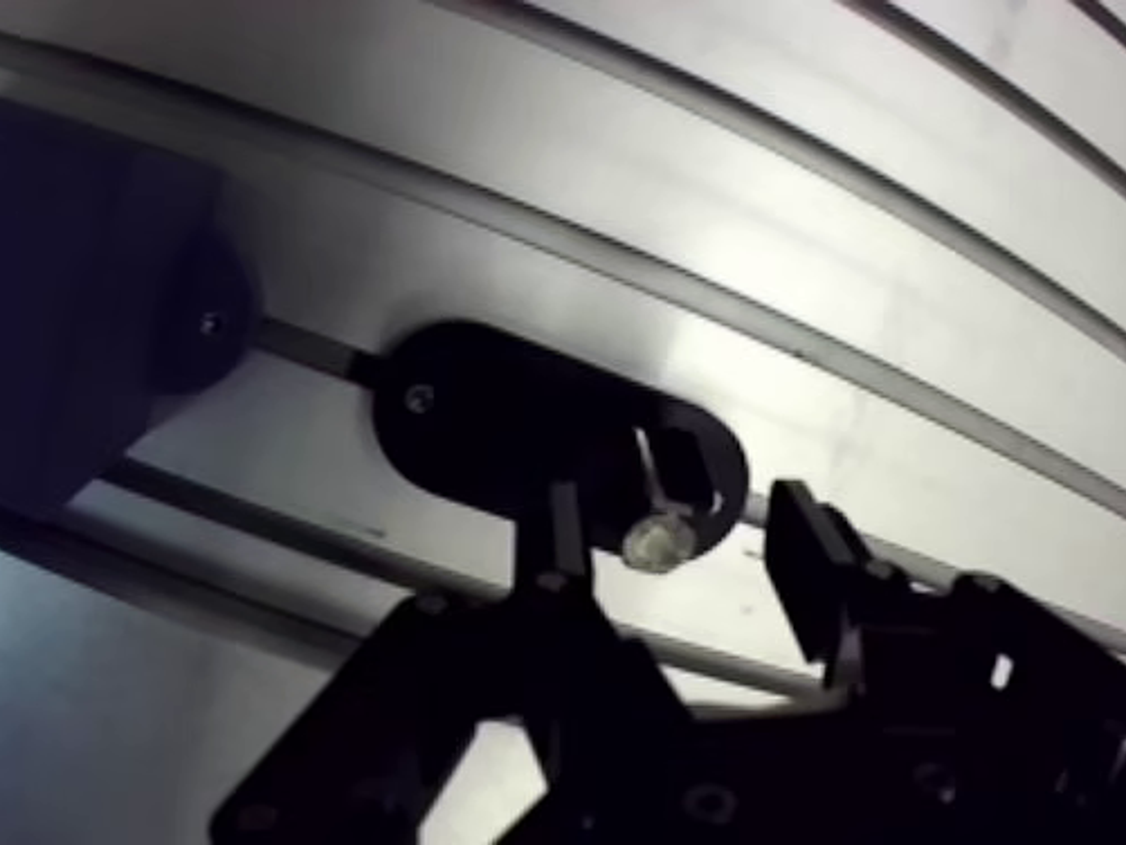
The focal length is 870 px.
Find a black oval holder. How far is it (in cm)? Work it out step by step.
Pixel: (477, 416)
Edges: (376, 379), (743, 508)
Size in pixels = √((743 - 376)² + (508 - 379)²) = 389 px
Actual size ≈ 10.4 cm
Distance from the camera = focal length · actual size / size in pixels = 870 · 10.4 / 389 = 23.3 cm
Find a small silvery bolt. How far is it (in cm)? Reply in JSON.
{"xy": [652, 538], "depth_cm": 18.6}
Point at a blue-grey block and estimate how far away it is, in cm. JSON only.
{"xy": [28, 315], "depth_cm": 14.1}
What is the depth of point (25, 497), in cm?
15.0
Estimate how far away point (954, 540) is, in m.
0.255
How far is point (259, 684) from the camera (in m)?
0.230
